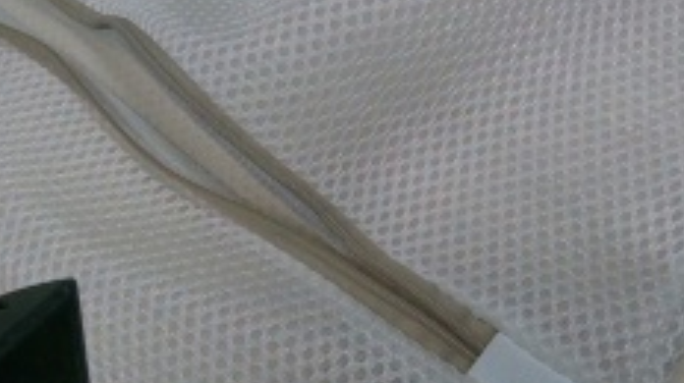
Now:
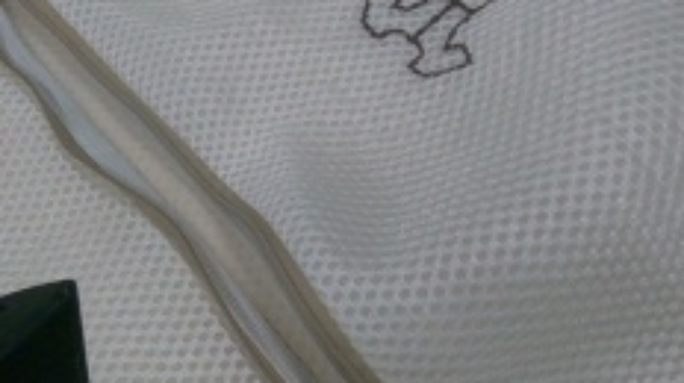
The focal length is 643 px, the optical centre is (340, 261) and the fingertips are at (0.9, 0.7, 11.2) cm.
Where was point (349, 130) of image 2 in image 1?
out of view
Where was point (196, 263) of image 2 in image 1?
[73, 80]
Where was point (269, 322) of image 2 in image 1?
[146, 118]
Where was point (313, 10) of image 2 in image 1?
out of view
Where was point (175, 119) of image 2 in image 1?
out of view
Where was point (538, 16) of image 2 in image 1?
out of view
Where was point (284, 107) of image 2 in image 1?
out of view
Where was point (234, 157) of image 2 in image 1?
out of view
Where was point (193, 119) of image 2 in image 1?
out of view
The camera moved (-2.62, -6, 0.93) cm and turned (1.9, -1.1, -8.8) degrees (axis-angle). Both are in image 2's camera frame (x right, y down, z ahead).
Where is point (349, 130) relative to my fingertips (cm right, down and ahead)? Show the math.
Same point in image 1: out of view, so can't triangulate
Depth ≈ 20.2 cm
Right of the camera = (x − centre x) × depth ÷ focal length = (349 − 340) × 20.2 ÷ 643 = 0.3 cm
Down from the camera = (y − centre y) × depth ÷ focal length = (130 − 261) × 20.2 ÷ 643 = -4.1 cm
Offset = (right, down, depth) − fingertips = (0.3, -4.1, 20.2) − (0.9, 0.7, 11.2) = (-0.6, -4.8, 9.0) cm
Is that point where the fingertips would close? no
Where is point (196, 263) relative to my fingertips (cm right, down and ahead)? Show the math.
Same point in image 1: (73, 80)
Lens distortion: small
Corrected for the turn = (73, 80) rotated by (-1.9, 1.1, 8.8) degrees = (118, 67)
Parallax in y = 67 − 263 = -196 px
Pixels from centre = 67 − 261 = -194 px
Depth = (focal length × move down − pixels from centre × move ahead) ÷ parallax = (643 × (-6) − (-194) × 0.93) ÷ (-196) = (-3858 − (-180.42)) ÷ (-196) = -3677.58 ÷ (-196) = 18.8 cm
Right of the camera = (x − centre x) × depth ÷ focal length = (196 − 340) × 18.8 ÷ 643 = -4.2 cm
Down from the camera = (y − centre y) × depth ÷ focal length = (263 − 261) × 18.8 ÷ 643 = 0.1 cm
Offset = (right, down, depth) − fingertips = (-4.2, 0.1, 18.8) − (0.9, 0.7, 11.2) = (-5.1, -0.6, 7.6) cm
Is that point where the fingertips would close? no
